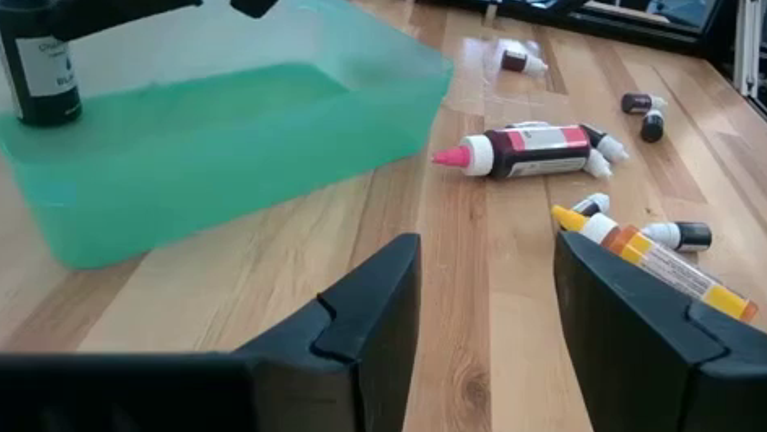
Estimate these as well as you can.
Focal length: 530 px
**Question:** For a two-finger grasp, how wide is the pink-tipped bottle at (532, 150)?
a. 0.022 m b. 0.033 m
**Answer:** b

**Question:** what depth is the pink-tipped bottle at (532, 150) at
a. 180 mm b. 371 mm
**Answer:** b

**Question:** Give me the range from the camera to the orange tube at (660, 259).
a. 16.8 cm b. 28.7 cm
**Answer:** b

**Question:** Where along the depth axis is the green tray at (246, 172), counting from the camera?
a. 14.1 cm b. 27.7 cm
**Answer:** b

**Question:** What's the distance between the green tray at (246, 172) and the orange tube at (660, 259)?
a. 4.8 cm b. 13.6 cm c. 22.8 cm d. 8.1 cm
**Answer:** c

